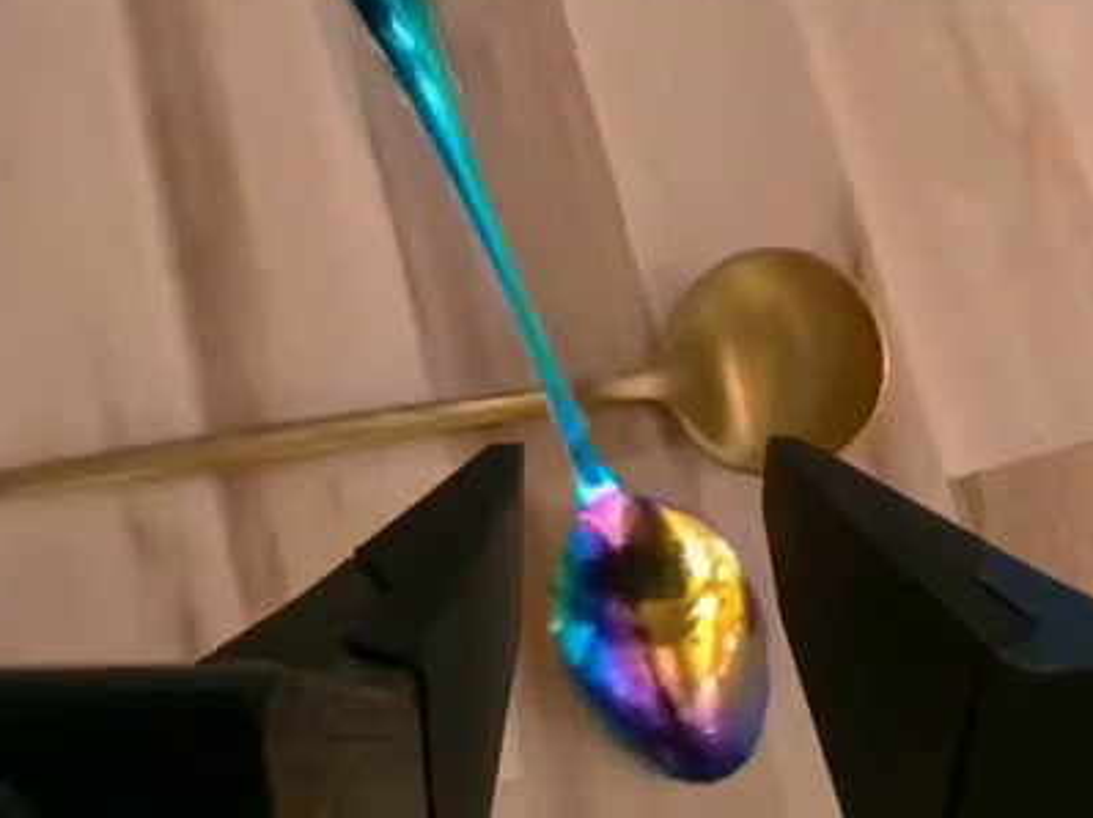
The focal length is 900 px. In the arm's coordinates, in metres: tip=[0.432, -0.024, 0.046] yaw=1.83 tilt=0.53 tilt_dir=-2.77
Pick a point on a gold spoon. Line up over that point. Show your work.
Gold spoon: at (770, 358)
Spot straight below the gripper: (640, 477)
Offset right in the picture ~ 0.022 m
Offset up in the picture ~ 0.020 m
Picture right, in the arm's axes = (cos(yaw), sin(yaw)) = (cos(1.83), sin(1.83)) = (-0.256, 0.967)
Picture up, in the arm's axes = (-sin(yaw), cos(yaw)) = (-0.967, -0.256)
Move = offset right * picture right + offset up * picture up = 0.022 * (-0.256, 0.967) + 0.020 * (-0.967, -0.256) = (-0.025, 0.016) m
Target = tip + move = (0.432, -0.024) + (-0.025, 0.016) = (0.407, -0.008) m
Length of the move = sqrt((-0.025)**2 + 0.016**2) = 0.030 m
Lined up to begin with (within 0.02 m)? 0.030 >= 0.02, so no
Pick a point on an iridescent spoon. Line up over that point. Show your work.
Iridescent spoon: at (613, 572)
Spot straight below the gripper: (640, 477)
Offset right in the picture ~ -0.005 m
Offset up in the picture ~ -0.015 m
Picture right, in the arm's axes = (cos(yaw), sin(yaw)) = (cos(1.83), sin(1.83)) = (-0.256, 0.967)
Picture up, in the arm's axes = (-sin(yaw), cos(yaw)) = (-0.967, -0.256)
Move = offset right * picture right + offset up * picture up = -0.005 * (-0.256, 0.967) + (-0.015) * (-0.967, -0.256) = (0.016, -0.001) m
Target = tip + move = (0.432, -0.024) + (0.016, -0.001) = (0.448, -0.025) m
Length of the move = sqrt(0.016**2 + (-0.001)**2) = 0.016 m
Lined up to begin with (within 0.02 m)? 0.016 < 0.02, so yes
